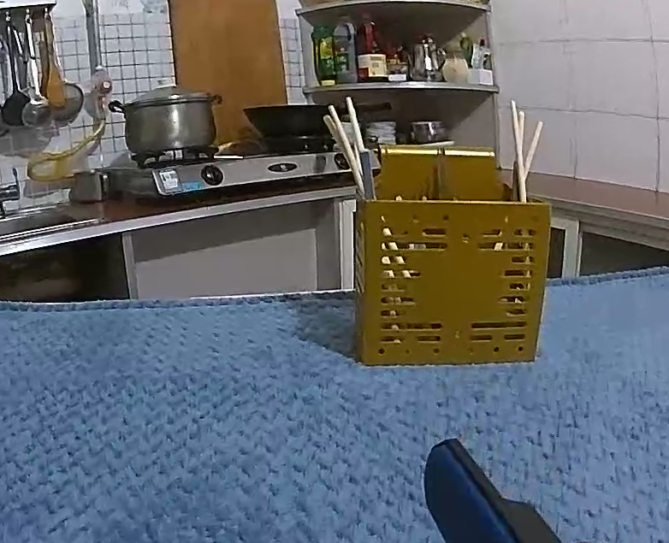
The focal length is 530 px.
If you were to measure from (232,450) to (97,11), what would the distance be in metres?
1.55

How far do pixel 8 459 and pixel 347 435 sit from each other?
20.9 centimetres

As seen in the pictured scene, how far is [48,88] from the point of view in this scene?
4.158 ft

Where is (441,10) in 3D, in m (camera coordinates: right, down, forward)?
(0.444, -0.961, 1.791)

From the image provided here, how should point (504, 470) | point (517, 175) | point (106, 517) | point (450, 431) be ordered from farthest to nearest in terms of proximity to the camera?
point (517, 175) → point (450, 431) → point (504, 470) → point (106, 517)

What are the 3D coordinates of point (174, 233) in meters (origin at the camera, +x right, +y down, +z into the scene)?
(-0.357, -0.087, 1.154)

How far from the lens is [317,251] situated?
146.2cm

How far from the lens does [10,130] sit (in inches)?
49.30

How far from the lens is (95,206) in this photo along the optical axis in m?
1.25

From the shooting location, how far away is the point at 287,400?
1.151ft

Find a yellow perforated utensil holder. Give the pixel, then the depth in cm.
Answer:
(452, 286), 39.4 cm

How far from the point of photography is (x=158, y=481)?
0.852 feet

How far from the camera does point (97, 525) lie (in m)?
0.22

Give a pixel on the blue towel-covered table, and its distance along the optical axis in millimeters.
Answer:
(170,439), 299 millimeters

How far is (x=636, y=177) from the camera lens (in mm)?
1548

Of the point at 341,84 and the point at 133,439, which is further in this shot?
the point at 341,84

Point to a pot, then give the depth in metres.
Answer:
(168, 122), 1.235 metres

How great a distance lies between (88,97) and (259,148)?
568 mm

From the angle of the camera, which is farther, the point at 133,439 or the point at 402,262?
the point at 402,262

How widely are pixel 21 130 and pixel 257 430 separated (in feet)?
4.50
